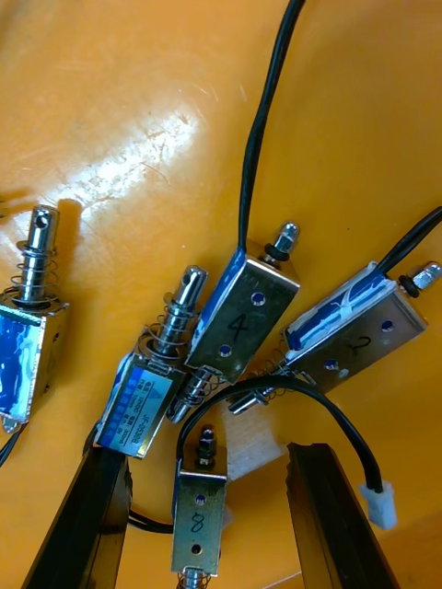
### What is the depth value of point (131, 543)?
It's roughly 12.4 centimetres from the lens.

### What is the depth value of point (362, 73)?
It's roughly 7.6 centimetres from the lens.

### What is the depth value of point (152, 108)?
It's roughly 7.9 centimetres from the lens.

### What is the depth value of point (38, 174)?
It's roughly 8.4 centimetres from the lens.

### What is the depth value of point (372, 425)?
It's roughly 10.5 centimetres from the lens.

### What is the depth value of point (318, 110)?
It's roughly 7.8 centimetres from the lens.

